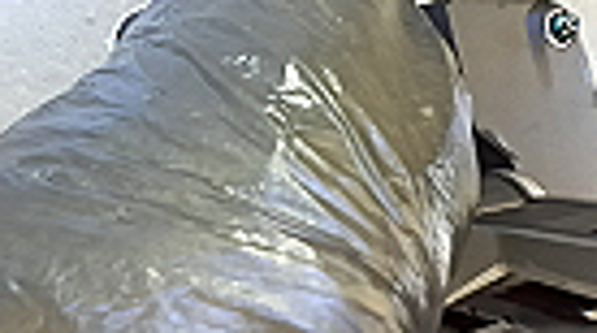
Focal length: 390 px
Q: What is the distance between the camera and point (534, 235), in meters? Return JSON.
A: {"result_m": 0.257}
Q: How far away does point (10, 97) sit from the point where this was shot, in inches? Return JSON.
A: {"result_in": 26.4}
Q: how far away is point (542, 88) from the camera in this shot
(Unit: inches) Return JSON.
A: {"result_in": 21.4}
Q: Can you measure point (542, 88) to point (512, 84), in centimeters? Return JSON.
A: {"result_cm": 5.0}
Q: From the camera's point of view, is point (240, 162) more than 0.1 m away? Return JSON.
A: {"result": true}
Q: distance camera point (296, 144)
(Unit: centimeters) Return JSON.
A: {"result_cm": 14.3}
